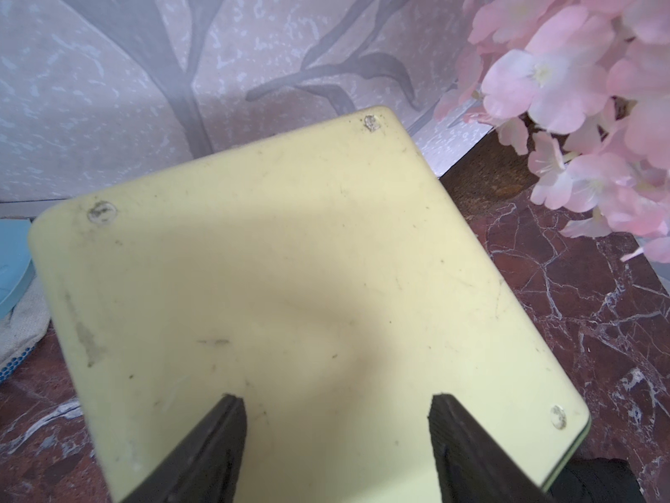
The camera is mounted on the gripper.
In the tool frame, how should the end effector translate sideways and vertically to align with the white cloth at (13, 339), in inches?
12.1 to the left, 4.0 down

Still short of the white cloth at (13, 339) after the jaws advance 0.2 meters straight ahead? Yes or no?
no

